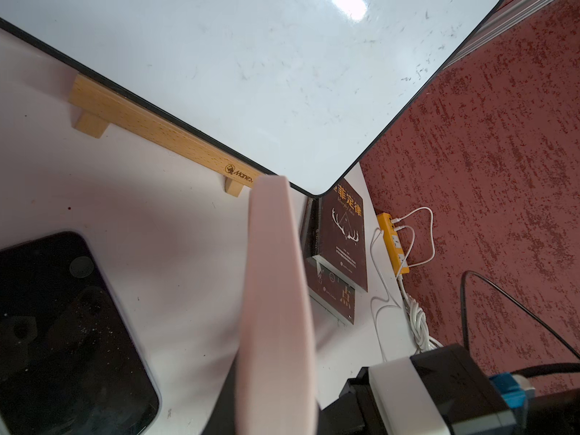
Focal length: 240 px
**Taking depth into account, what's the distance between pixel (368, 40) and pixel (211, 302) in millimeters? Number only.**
292

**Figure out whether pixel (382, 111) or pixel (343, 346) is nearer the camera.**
pixel (382, 111)

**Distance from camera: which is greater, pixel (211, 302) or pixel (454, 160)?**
pixel (454, 160)

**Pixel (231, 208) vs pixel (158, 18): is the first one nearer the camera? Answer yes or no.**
No

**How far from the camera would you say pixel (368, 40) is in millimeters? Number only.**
247

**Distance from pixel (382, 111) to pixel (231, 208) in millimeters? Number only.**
220

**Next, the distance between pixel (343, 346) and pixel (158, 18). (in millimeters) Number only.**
443

